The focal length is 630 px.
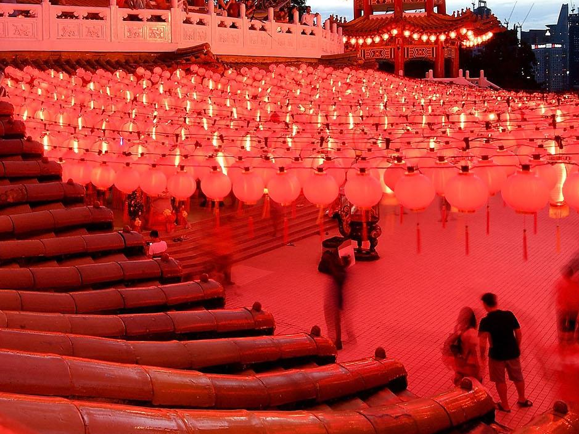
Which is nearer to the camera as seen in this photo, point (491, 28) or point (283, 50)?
point (283, 50)

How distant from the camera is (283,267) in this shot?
11.9 meters

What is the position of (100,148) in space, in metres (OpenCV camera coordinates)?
(-2.04, -0.73, 6.53)

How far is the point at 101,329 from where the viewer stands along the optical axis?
342cm

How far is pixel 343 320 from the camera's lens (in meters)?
8.97

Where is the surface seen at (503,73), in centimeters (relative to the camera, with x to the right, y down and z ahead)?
(1292, -900, 4065)

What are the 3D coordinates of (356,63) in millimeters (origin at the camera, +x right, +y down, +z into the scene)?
(2401, -5748, 23641)

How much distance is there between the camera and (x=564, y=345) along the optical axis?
805cm

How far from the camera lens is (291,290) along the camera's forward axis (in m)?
10.7

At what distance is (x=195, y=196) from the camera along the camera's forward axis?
14.4 metres

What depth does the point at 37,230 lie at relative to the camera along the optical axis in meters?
4.97

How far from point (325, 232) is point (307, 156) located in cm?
781

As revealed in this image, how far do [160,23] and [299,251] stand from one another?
21.1 feet

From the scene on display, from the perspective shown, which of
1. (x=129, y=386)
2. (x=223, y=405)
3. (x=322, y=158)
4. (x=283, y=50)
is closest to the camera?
(x=129, y=386)

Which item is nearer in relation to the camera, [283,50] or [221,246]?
[221,246]

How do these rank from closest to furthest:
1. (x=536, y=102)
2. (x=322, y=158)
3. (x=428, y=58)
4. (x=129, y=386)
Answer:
(x=129, y=386), (x=322, y=158), (x=536, y=102), (x=428, y=58)

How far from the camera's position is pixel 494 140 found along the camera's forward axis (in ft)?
20.7

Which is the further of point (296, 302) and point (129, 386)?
point (296, 302)

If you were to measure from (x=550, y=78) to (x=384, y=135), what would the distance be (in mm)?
81726

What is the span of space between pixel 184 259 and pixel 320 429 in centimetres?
852

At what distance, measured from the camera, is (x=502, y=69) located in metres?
40.7

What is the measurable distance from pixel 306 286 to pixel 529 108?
14.4 feet

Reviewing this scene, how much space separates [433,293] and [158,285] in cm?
697
